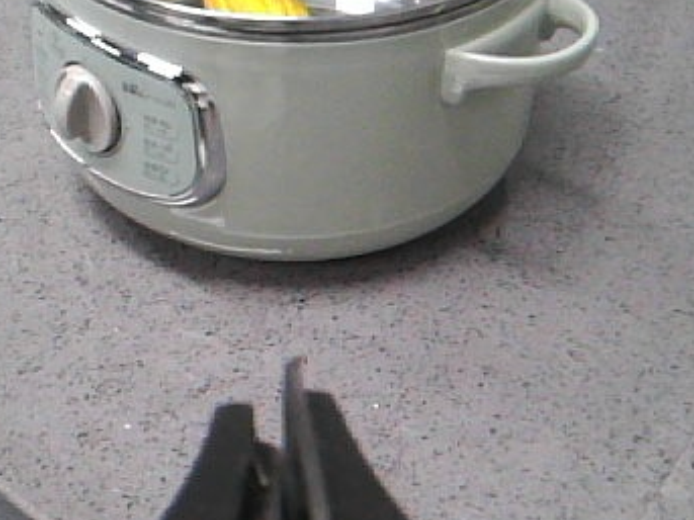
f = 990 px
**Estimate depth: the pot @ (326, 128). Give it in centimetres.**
39.6 centimetres

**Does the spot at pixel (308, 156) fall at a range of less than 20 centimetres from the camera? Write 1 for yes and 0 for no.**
0

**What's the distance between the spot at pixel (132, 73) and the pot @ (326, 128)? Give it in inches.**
3.2 inches

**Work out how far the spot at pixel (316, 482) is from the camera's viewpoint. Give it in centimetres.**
9.3 centimetres

